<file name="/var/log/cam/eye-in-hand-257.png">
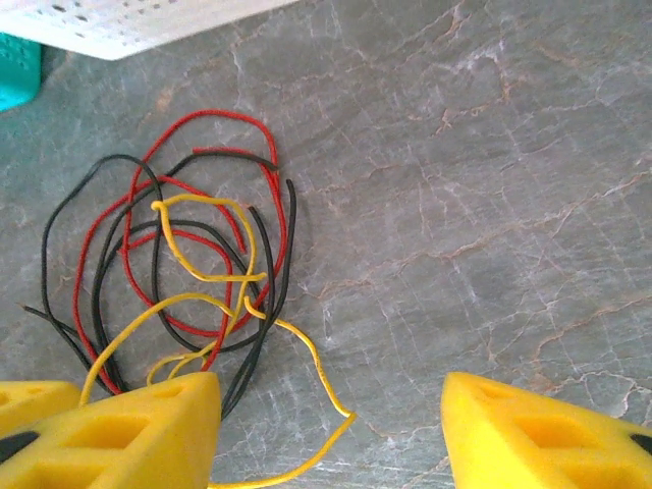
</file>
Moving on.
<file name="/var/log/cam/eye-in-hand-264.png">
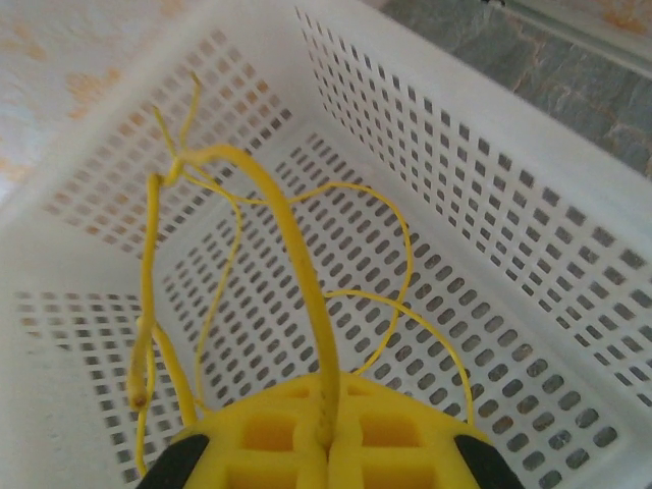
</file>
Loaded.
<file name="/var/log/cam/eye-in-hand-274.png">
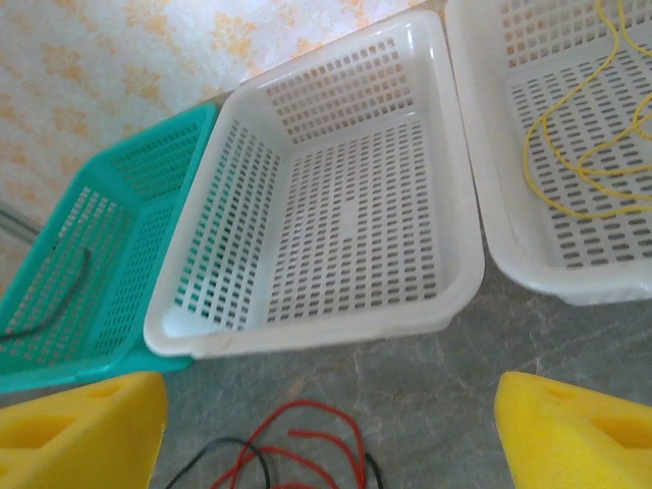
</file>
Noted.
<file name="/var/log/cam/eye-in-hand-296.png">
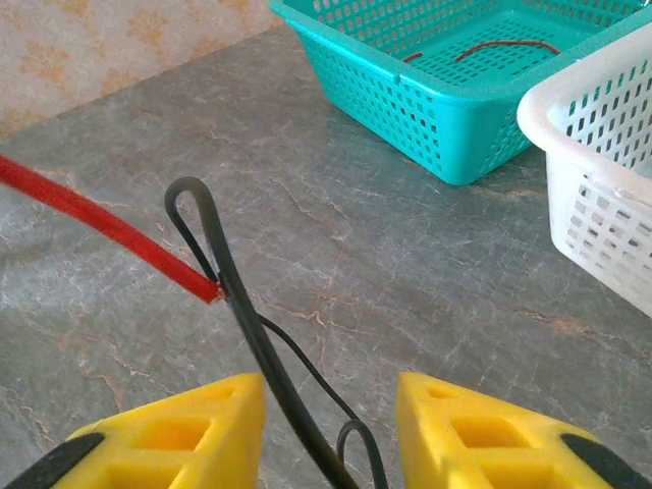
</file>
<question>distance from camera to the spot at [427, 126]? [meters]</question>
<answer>0.279</answer>
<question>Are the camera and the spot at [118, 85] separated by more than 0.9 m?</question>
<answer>No</answer>
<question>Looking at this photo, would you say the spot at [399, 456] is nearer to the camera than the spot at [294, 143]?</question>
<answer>Yes</answer>
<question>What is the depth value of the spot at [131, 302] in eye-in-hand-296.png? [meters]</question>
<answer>0.290</answer>
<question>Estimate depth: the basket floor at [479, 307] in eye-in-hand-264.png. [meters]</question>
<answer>0.216</answer>
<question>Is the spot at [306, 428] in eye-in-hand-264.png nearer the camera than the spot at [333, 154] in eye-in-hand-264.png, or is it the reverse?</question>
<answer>spot at [306, 428] in eye-in-hand-264.png</answer>
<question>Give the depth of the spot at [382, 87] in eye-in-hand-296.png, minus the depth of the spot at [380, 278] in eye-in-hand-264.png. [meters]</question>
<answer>0.049</answer>
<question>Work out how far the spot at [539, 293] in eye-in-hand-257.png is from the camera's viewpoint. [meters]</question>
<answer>0.185</answer>
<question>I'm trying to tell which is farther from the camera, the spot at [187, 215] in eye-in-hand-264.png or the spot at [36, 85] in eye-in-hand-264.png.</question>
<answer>spot at [187, 215] in eye-in-hand-264.png</answer>
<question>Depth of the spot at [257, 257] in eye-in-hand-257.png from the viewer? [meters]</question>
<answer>0.238</answer>
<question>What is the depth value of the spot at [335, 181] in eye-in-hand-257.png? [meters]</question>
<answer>0.226</answer>
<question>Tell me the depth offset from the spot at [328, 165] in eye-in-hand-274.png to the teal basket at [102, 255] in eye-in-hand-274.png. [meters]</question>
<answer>0.077</answer>
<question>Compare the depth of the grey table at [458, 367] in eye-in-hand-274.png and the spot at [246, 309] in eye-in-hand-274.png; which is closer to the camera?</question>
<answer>grey table at [458, 367] in eye-in-hand-274.png</answer>
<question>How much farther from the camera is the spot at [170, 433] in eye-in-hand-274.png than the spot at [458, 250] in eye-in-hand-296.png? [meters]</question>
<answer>0.099</answer>
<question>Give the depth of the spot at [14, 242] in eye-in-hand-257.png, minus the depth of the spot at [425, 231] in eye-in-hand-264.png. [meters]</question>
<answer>0.080</answer>
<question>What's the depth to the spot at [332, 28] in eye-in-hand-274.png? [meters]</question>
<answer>0.440</answer>
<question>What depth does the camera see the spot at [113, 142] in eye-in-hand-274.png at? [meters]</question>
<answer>0.586</answer>
